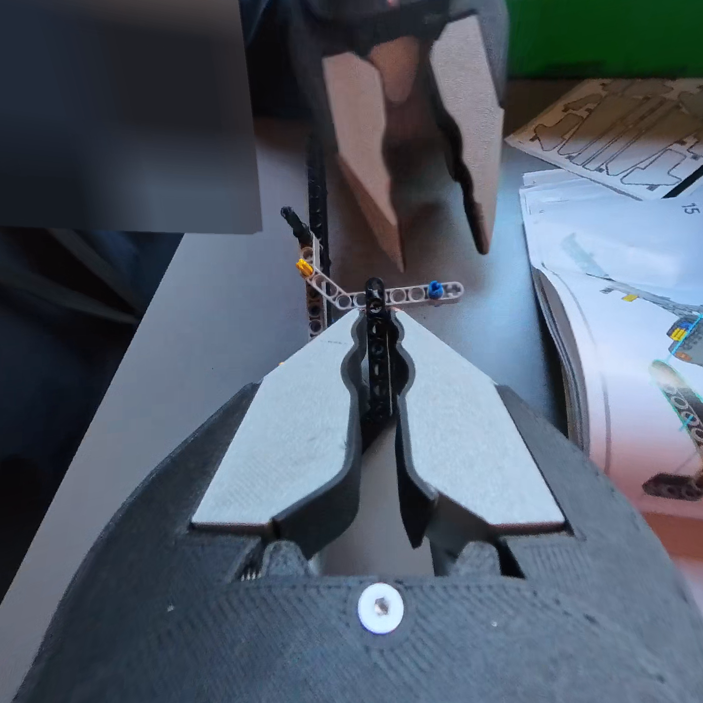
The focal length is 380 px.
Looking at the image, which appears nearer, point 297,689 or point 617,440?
point 297,689

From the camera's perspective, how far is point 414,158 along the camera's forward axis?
260 millimetres

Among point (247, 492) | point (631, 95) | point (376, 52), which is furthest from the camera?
point (631, 95)

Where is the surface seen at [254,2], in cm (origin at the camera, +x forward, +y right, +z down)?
(27.4, -6.8, -24.9)

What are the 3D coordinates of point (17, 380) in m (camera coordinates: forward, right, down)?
(0.219, -0.180, 0.016)

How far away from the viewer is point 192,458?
78 millimetres

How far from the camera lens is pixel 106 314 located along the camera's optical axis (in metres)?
0.256

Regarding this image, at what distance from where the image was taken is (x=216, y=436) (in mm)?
83

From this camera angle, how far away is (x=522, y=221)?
208mm

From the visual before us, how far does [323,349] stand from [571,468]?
0.068 meters

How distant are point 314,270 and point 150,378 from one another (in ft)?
0.430

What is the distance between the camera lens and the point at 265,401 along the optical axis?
9.1cm

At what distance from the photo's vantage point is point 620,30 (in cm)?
21.2

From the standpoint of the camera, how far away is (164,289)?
26.9 centimetres

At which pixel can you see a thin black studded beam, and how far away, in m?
(377, 366), 0.146 m

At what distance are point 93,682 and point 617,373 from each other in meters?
0.137

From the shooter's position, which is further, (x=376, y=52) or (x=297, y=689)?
(x=376, y=52)

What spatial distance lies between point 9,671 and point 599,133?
408 millimetres
